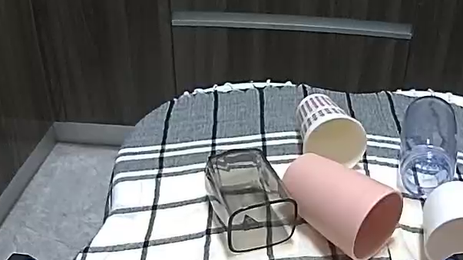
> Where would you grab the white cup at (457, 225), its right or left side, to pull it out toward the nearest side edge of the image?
right
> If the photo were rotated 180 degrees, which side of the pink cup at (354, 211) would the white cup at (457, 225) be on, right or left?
left
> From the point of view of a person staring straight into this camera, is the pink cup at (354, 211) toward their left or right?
left
